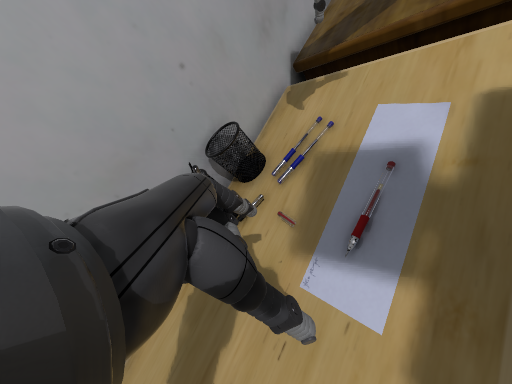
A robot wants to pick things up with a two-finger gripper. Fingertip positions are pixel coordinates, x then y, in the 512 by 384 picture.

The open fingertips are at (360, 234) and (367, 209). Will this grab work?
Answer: No

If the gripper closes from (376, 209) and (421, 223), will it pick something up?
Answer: No

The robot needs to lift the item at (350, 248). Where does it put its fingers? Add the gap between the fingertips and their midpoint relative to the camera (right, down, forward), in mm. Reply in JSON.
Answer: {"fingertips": [[350, 217], [378, 226]], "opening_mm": 34, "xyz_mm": [135, 37, 252]}

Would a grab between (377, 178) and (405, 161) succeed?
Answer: No

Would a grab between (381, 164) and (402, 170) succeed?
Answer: Yes

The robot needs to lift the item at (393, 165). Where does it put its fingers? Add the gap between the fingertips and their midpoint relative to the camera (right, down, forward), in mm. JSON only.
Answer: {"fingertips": [[377, 168], [403, 172]], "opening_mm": 31, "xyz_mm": [177, -29, 266]}

